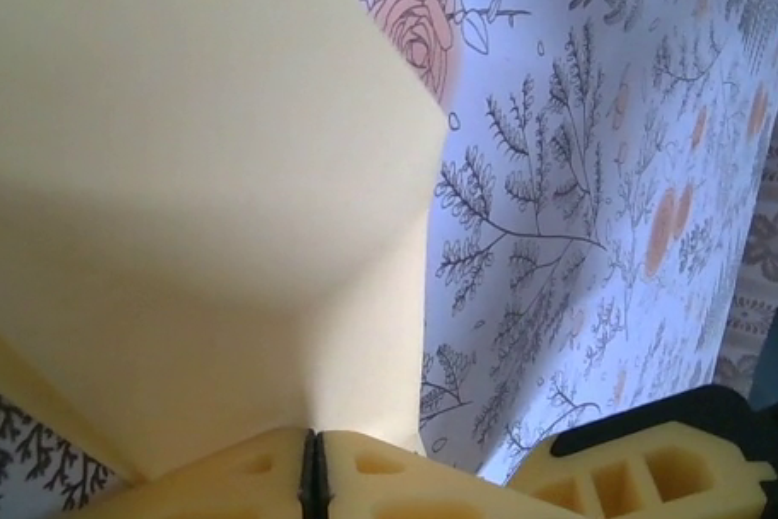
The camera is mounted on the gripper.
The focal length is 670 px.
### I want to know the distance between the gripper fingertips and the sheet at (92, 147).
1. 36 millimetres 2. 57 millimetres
2.

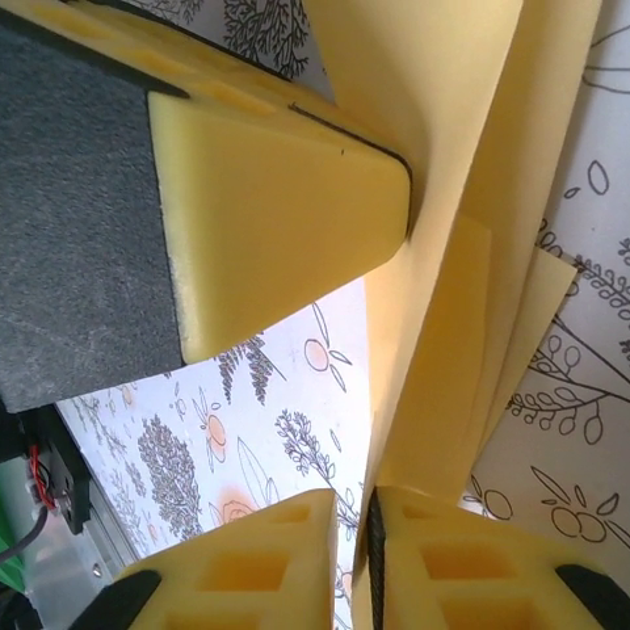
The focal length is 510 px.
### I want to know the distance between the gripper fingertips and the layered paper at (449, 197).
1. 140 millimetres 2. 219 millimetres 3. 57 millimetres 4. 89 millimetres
3.

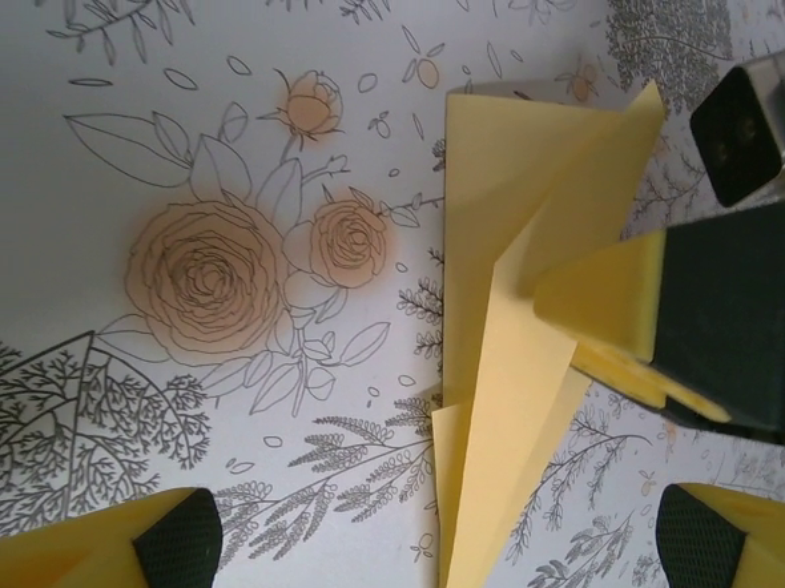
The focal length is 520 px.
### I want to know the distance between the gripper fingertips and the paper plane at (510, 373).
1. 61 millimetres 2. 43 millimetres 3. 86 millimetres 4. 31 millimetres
3.

